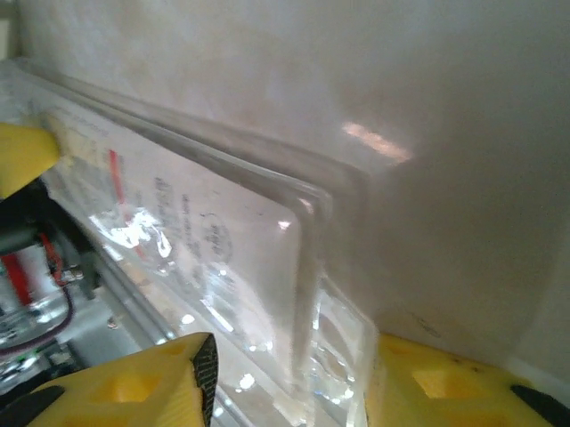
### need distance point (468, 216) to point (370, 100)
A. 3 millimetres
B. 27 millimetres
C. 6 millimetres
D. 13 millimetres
B

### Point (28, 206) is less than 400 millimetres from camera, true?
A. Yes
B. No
A

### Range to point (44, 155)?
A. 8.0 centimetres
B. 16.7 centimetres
B

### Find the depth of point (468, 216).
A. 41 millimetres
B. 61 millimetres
B

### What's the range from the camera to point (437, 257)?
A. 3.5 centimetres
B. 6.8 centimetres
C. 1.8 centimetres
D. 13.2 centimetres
B

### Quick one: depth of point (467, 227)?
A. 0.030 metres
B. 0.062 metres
B

